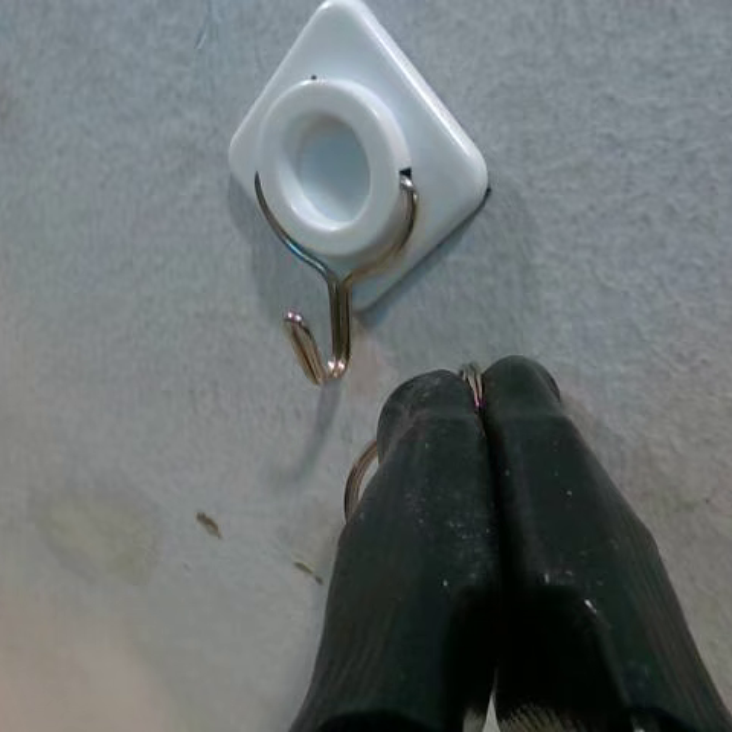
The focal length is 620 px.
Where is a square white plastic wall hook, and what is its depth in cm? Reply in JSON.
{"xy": [345, 118], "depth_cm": 10.0}
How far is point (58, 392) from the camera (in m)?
0.19
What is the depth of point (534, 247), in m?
0.10
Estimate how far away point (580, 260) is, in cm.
9.9
